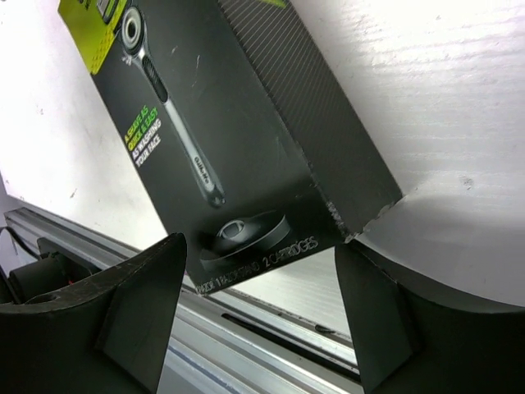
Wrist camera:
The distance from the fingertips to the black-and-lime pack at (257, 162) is 1.9 inches.
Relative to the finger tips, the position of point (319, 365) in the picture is lower.
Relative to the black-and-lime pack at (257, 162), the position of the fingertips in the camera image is lower.
